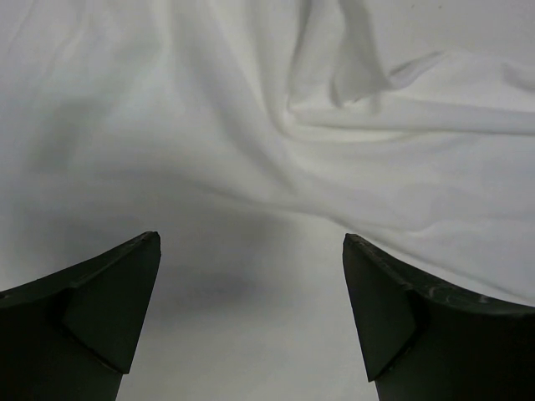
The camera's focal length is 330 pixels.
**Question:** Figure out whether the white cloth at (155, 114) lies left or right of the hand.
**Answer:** Left.

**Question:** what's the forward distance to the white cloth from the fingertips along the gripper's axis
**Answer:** 7 centimetres.

